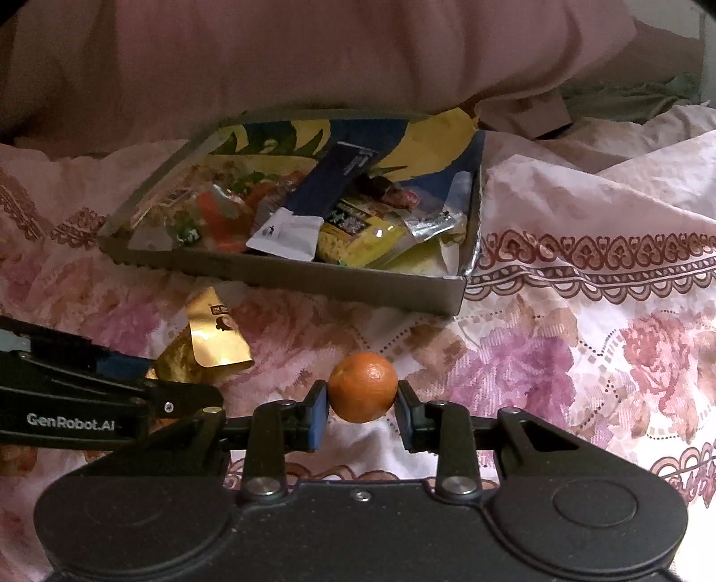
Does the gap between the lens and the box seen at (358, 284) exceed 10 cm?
yep

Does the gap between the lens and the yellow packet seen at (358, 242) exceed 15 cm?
yep

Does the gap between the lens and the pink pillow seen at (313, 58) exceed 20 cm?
yep

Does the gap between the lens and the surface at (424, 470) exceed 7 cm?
yep

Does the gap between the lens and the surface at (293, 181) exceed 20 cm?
yep

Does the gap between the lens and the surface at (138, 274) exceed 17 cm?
yep

